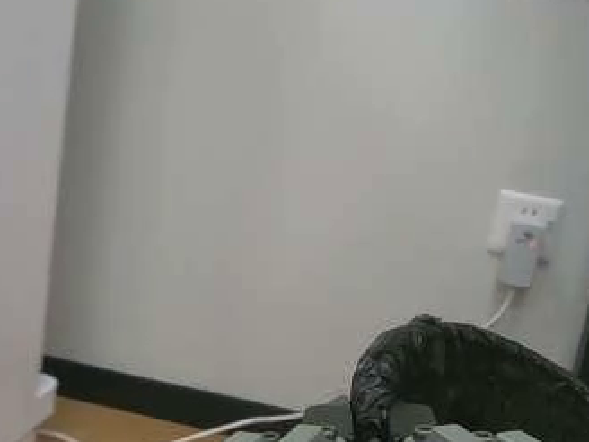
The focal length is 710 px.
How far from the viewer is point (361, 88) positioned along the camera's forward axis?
962mm

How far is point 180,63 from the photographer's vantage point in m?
1.002

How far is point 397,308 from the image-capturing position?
3.261ft

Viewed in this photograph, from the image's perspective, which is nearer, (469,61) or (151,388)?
(469,61)

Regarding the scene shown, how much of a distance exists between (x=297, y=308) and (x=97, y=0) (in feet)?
1.677

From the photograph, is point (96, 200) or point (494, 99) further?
point (96, 200)

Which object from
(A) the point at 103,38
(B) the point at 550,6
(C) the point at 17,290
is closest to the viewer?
(C) the point at 17,290

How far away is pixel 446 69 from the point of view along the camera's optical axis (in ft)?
3.078

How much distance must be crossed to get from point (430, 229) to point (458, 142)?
12.3 centimetres

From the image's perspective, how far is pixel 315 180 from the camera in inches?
39.00

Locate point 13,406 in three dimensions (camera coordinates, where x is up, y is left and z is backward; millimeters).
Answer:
(-215, 323, -821)

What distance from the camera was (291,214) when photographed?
100.4 centimetres

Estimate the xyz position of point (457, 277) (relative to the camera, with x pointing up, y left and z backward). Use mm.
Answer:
(-79, -226, -973)

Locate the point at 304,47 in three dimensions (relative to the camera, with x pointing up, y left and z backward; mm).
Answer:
(233, -14, -968)

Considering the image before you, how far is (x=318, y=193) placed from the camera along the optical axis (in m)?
0.992

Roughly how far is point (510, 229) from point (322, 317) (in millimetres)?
292

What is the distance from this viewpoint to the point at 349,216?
38.96 inches

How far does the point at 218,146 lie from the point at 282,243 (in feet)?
0.537

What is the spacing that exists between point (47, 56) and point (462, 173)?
532 mm

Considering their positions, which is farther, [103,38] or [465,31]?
[103,38]

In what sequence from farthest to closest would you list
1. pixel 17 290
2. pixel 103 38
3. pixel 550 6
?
pixel 103 38, pixel 550 6, pixel 17 290

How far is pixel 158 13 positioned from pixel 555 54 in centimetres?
53.5

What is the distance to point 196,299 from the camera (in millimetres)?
1048
